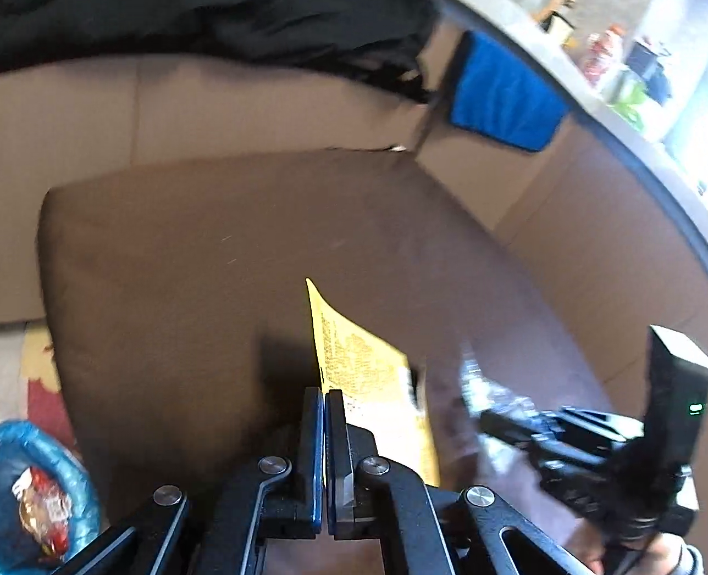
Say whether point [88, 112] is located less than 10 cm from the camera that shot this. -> No
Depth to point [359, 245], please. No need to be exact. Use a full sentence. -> Point [359, 245] has a depth from the camera of 32 cm.
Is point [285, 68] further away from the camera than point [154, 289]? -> Yes
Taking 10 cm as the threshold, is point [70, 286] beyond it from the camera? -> Yes
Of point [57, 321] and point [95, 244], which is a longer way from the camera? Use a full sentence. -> In terms of distance to the camera, between point [57, 321] and point [95, 244] the larger belongs to point [95, 244].
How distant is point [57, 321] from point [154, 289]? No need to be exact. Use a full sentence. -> distance from point [154, 289] to point [57, 321] is roughly 8 cm
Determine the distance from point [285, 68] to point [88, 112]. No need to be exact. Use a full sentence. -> The vector from point [285, 68] to point [88, 112] has a length of 25 cm.
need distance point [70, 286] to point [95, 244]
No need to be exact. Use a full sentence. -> Point [70, 286] and point [95, 244] sit about 4 cm from each other.
